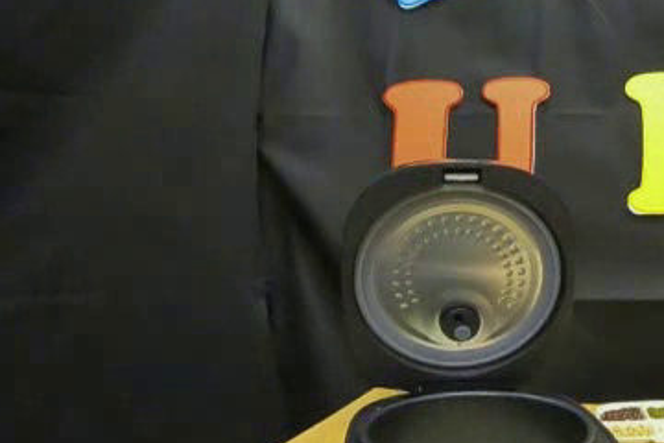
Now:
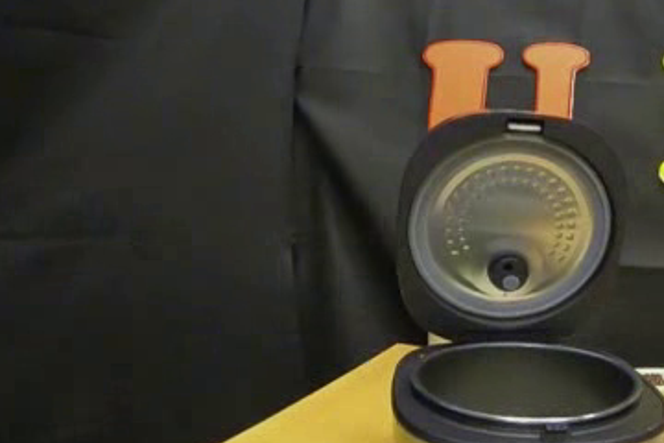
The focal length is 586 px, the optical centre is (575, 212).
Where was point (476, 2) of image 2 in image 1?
[433, 40]
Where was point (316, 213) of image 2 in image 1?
[288, 258]
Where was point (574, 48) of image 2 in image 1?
[534, 81]
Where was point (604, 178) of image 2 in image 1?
[549, 222]
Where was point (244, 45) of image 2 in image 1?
[205, 94]
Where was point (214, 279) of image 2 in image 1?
[191, 329]
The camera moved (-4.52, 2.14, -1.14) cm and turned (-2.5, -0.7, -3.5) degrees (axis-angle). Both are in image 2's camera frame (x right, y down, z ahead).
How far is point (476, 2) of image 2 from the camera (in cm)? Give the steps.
Same point in image 1: (433, 40)
Lens distortion: too large to triangulate
Depth ~ 107.1 cm
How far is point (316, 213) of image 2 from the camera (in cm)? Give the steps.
Same point in image 1: (288, 258)
Lens distortion: too large to triangulate
Depth ~ 106.3 cm
